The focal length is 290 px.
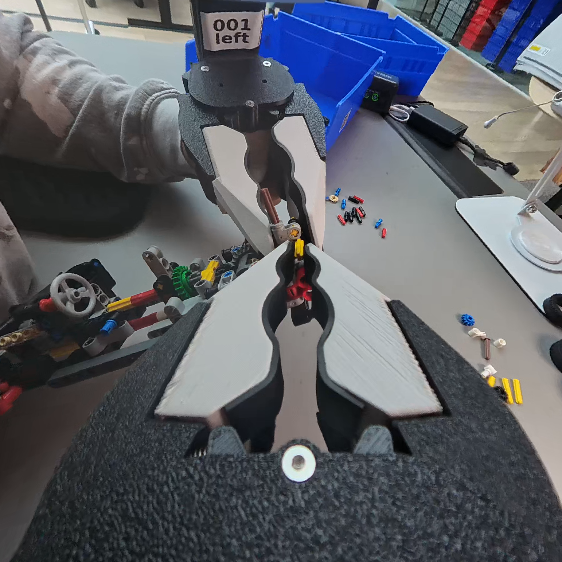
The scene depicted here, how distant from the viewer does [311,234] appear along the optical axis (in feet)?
0.552

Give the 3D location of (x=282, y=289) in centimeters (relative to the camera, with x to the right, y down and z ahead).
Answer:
(0.1, 0.3, 10.4)

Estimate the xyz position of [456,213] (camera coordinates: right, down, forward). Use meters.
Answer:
(0.273, -0.105, 0.427)

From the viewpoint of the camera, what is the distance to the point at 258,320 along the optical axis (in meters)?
0.089

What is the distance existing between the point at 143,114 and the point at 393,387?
30.8 cm

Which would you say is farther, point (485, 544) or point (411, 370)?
point (411, 370)

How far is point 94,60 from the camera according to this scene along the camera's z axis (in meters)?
0.519

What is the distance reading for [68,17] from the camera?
2.238 meters

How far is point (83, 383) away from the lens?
23.1cm

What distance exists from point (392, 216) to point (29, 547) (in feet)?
1.388

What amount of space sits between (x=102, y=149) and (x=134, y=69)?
1.111 ft

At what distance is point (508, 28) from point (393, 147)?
4998 mm

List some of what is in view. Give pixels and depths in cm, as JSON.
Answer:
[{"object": "chassis", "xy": [104, 322], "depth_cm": 17.4}, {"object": "instruction stand", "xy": [539, 246], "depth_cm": 38.9}]

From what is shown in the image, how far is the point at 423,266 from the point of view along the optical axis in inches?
13.83

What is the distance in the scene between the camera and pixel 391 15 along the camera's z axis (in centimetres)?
440.4

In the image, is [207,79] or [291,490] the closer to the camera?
[291,490]

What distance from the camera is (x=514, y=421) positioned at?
0.060 metres

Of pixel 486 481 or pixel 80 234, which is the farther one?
pixel 80 234
